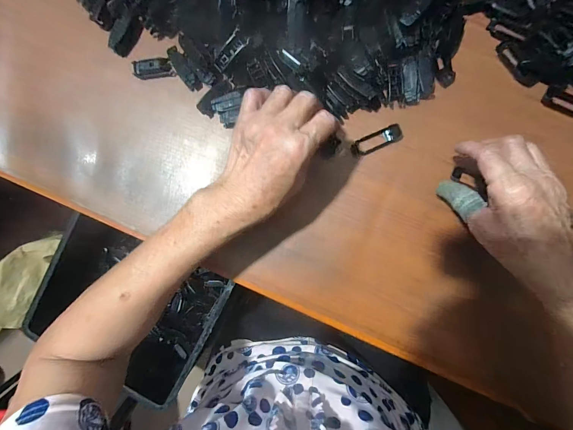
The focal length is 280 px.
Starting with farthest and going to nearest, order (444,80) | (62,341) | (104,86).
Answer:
(104,86)
(444,80)
(62,341)

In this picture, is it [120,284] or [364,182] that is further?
[364,182]

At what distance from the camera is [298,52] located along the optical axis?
11.22 inches

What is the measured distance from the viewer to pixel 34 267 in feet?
2.77

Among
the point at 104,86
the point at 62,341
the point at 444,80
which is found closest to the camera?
the point at 62,341

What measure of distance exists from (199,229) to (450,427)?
0.75 metres

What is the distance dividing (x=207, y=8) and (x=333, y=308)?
360 millimetres

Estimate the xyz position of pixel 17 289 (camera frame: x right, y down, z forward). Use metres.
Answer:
(-0.794, 0.220, 0.825)

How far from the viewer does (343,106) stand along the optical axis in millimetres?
319

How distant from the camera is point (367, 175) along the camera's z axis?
1.088ft

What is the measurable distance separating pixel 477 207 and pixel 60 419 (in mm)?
374

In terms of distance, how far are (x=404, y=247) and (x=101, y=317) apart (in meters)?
0.32

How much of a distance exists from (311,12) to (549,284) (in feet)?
1.05

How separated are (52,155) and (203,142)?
200mm

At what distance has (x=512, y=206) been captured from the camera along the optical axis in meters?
0.23

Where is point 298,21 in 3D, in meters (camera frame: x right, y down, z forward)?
(0.011, -0.191, 0.276)

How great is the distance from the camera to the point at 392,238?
1.112 ft

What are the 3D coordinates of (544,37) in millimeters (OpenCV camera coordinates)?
(284, -196, 308)

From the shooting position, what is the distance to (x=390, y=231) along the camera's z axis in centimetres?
33.8

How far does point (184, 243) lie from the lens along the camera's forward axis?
239mm

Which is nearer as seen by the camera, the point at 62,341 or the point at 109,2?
the point at 62,341

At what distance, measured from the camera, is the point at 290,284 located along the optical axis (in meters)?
0.34
